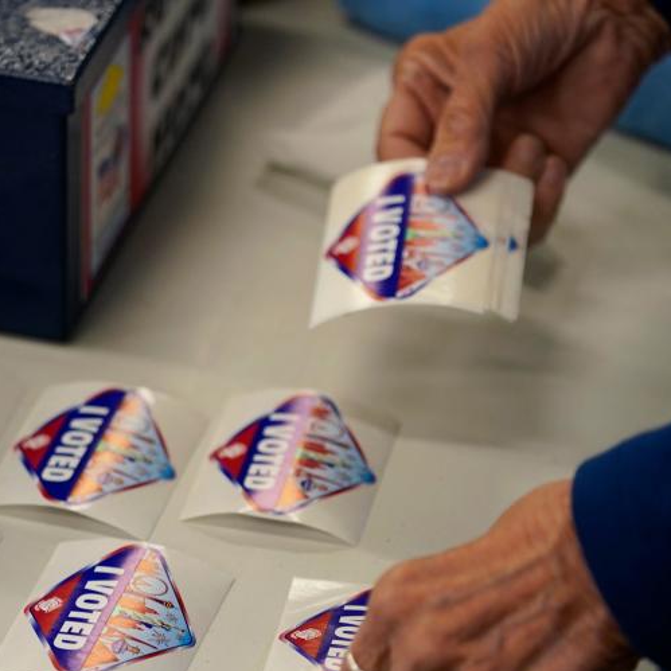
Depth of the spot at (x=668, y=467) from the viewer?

72.3 cm.

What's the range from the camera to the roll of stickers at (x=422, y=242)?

89.4 cm.

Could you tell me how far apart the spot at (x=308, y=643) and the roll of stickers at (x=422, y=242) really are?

16.3 cm.

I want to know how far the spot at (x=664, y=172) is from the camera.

103.1 cm.

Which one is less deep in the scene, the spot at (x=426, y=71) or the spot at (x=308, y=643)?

The spot at (x=308, y=643).

